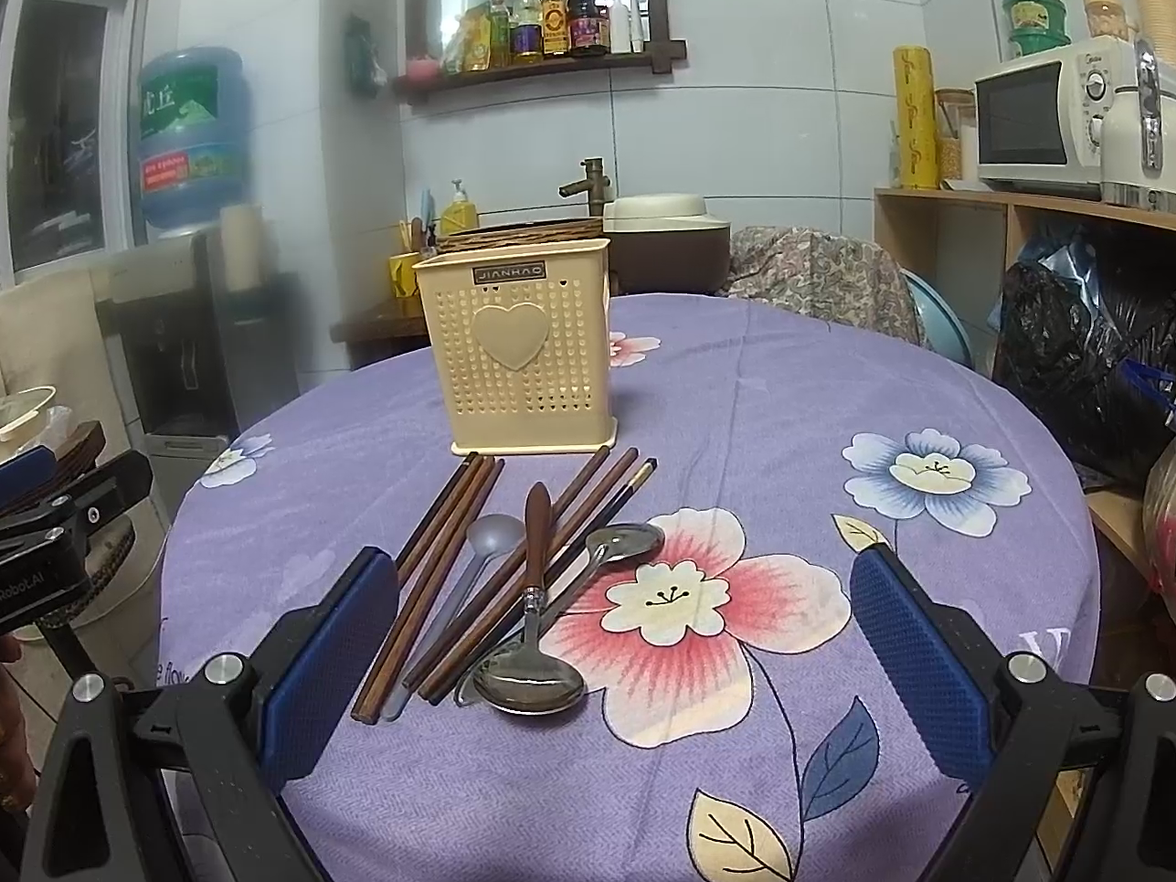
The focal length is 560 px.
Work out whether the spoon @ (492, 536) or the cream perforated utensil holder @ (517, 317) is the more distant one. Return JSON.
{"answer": "cream perforated utensil holder"}
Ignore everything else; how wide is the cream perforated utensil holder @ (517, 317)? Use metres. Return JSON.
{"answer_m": 0.132}
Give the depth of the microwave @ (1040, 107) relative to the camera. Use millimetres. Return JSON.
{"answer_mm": 686}
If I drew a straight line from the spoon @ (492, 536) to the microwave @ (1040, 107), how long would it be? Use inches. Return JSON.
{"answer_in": 41.7}
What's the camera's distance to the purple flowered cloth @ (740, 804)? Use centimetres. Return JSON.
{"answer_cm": 15.3}
